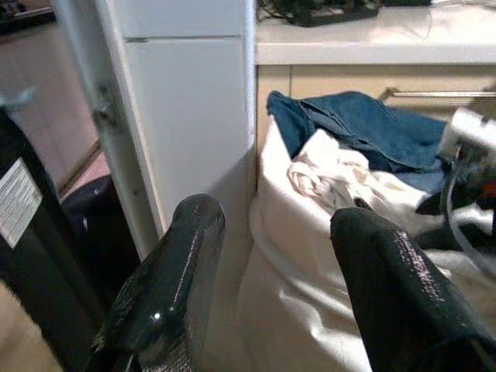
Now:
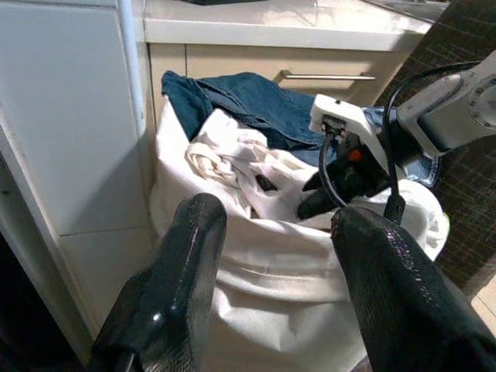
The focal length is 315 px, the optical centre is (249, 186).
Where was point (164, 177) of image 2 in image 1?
[265, 192]
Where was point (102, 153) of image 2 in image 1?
[213, 165]
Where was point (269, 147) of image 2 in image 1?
[370, 169]
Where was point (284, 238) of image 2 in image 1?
hidden
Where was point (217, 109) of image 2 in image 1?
[319, 129]
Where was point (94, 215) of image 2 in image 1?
hidden
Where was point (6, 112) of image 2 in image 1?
[144, 129]
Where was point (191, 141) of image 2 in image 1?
[292, 160]
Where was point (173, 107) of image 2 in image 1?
[278, 127]
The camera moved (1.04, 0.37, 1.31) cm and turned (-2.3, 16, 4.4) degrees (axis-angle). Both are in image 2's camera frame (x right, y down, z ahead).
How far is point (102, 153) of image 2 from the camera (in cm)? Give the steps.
In image 1: (213, 165)
Lens distortion: small
With the camera's turn undone = (213, 165) rotated by (2.3, -16, -4.4) degrees = (116, 157)
Disparity in x = 116 − 102 = 14 px
Pixels from centre = 116 − 249 = -133 px
Depth = (focal length × move right − pixels from centre × move ahead) / disparity = (315 × 1.04 − (-133) × 1.31) / 14 = (327.6 − (-174.23)) / 14 = 501.83 / 14 = 35.8 cm
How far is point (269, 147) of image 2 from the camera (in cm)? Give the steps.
In image 1: (370, 169)
Lens distortion: small
With the camera's turn undone = (370, 169) rotated by (2.3, -16, -4.4) degrees = (275, 152)
Disparity in x = 275 − 269 = 6 px, too small to triangulate
Depth by eye ≈ 43.8 cm
